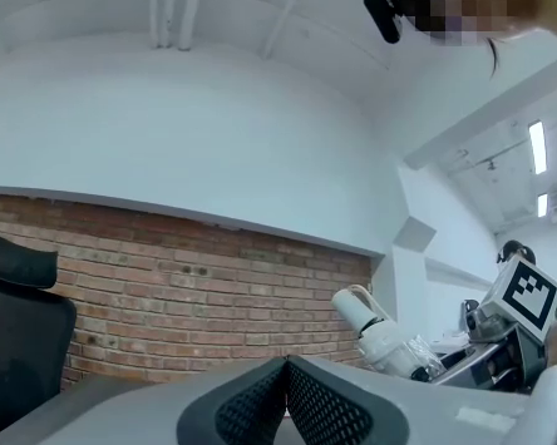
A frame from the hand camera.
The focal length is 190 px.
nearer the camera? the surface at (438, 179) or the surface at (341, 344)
surface at (341, 344)

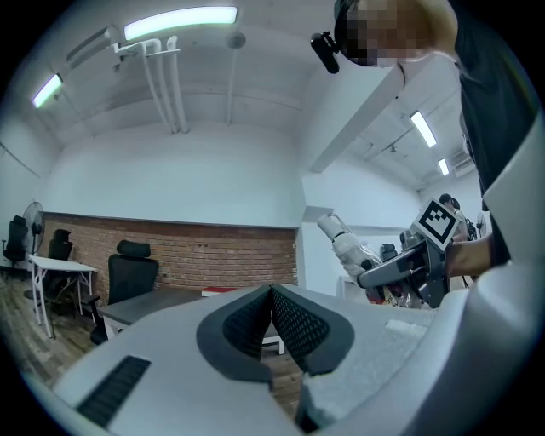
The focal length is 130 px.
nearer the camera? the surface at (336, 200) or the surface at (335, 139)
surface at (335, 139)

